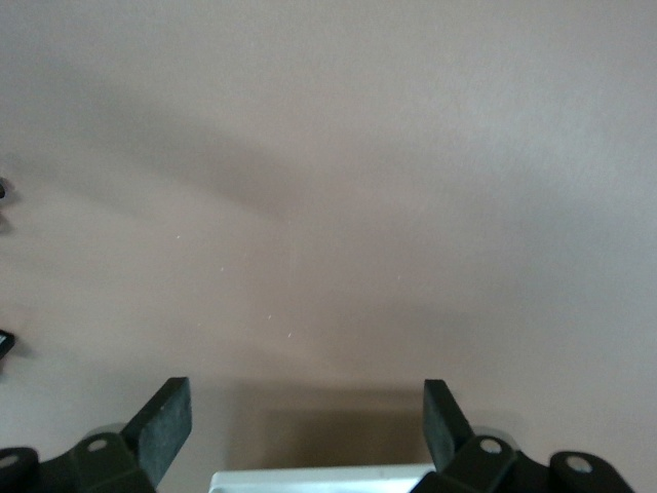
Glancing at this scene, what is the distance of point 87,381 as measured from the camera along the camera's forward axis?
37.3cm

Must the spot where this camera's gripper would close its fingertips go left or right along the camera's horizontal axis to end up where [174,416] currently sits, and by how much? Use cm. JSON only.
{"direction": "left", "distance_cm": 4.4}

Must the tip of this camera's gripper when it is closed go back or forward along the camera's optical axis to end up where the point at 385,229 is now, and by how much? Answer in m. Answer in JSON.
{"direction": "forward", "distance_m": 0.151}

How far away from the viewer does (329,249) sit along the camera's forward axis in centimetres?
32.1

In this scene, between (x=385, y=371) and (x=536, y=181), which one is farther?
(x=385, y=371)

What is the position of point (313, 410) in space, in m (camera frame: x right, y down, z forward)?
(-0.018, 0.161, 0.402)

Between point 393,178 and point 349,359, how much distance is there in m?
0.177

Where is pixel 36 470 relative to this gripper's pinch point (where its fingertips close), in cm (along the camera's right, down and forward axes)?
(-6.4, -0.7, -6.5)

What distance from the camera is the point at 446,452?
120mm

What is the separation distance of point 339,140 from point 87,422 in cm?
37.4

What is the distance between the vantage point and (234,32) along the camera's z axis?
0.250 m

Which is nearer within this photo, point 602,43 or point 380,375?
point 602,43

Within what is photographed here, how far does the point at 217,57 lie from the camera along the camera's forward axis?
0.256 m

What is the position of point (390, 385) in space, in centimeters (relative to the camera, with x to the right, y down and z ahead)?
(5.8, 13.3, 39.2)

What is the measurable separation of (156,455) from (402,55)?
0.256 meters

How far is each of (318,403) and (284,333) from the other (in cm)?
9.4

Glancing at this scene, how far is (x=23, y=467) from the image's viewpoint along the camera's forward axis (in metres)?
0.095

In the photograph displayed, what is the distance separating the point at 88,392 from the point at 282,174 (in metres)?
0.290

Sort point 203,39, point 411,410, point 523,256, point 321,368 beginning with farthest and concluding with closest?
point 411,410 > point 321,368 > point 523,256 > point 203,39

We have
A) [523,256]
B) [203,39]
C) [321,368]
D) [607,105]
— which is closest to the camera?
[203,39]

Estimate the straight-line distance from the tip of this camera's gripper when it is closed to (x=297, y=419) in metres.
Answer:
0.268

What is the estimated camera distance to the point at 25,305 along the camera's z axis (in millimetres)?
334

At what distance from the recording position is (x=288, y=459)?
435mm

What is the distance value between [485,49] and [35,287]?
388 mm

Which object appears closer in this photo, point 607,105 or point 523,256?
point 607,105

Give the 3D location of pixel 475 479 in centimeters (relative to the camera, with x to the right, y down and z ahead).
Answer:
(3.3, 5.2, 8.9)

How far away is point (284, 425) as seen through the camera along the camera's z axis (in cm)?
41.1
